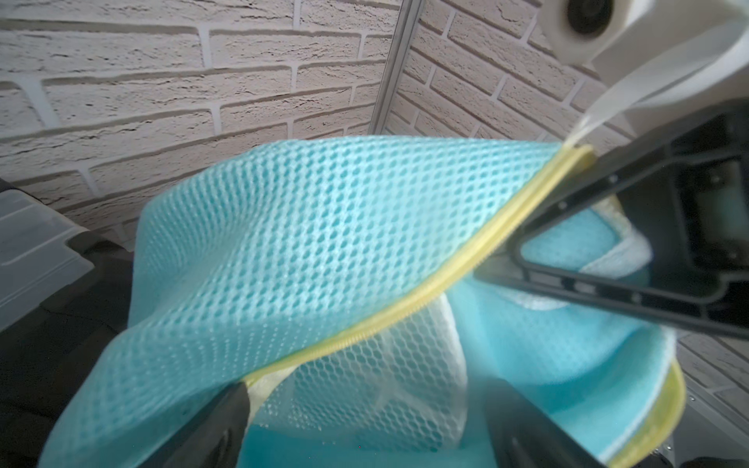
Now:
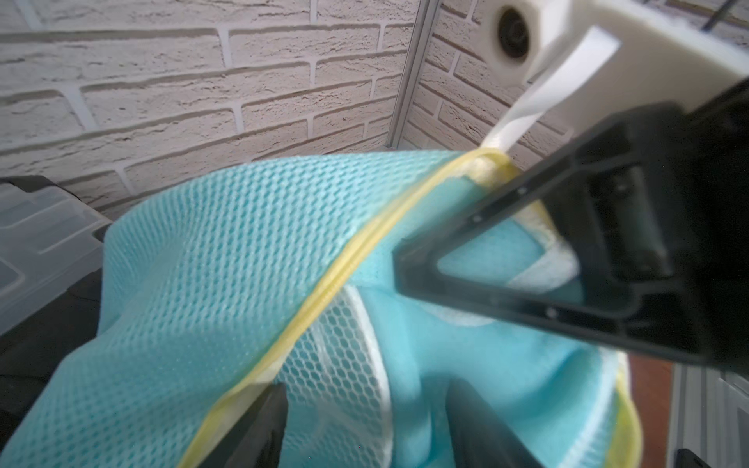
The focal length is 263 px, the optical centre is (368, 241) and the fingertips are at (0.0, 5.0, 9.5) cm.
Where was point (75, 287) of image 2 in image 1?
[48, 302]
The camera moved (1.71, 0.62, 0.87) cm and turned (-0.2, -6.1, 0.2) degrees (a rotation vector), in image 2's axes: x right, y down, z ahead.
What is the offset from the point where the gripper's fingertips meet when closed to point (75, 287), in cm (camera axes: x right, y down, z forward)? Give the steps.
Match in image 1: (48, 302)
Lens distortion: small
Corrected for the turn = (48, 302) rotated by (0.2, 6.1, -0.2) degrees = (110, 295)
Disparity in x = 110 − 75 = 35 px
Pixels from centre = 110 − 368 = -258 px
Depth = (focal length × move right − pixels from centre × move ahead) / disparity = (263 × 1.71 − (-258) × 0.87) / 35 = (449.73 − (-224.46)) / 35 = 674.19 / 35 = 19.3 cm
Right of the camera ≈ -21.6 cm
Down from the camera ≈ 3.1 cm
From the fingertips = (right, down, depth) − fingertips = (-21.6, 3.1, 19.3) − (0.0, 5.0, 9.5) = (-21.6, -1.9, 9.8) cm
Between the fingers? no
